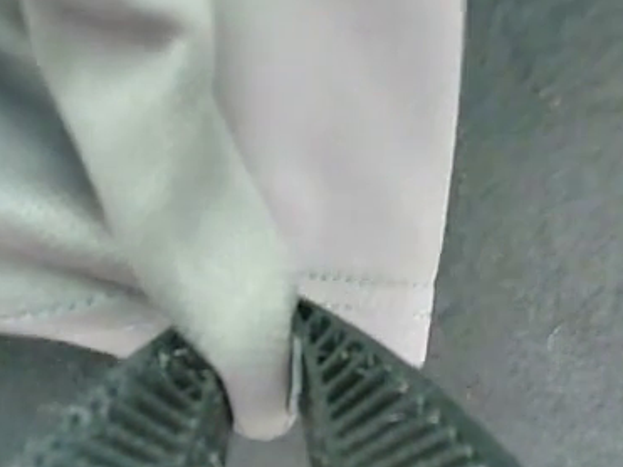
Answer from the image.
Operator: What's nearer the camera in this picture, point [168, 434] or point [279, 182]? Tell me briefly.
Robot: Of point [279, 182] and point [168, 434], the one nearer the lens is point [168, 434].
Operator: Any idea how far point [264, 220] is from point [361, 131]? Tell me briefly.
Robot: Point [264, 220] and point [361, 131] sit about 0.024 m from each other.
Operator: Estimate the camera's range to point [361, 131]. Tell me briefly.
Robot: Measured from the camera, point [361, 131] is 0.140 m away.
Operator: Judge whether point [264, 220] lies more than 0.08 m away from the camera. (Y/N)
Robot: Y
